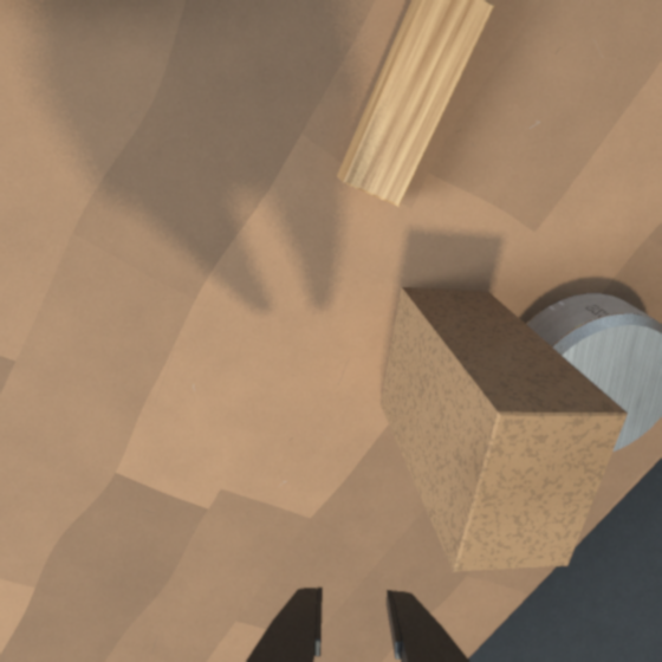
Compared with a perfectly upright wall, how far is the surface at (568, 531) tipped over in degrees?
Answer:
90 deg
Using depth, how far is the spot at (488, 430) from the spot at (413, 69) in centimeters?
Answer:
14 cm
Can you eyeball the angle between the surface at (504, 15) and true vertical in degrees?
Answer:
90 deg
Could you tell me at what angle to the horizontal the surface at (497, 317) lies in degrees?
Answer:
90 deg
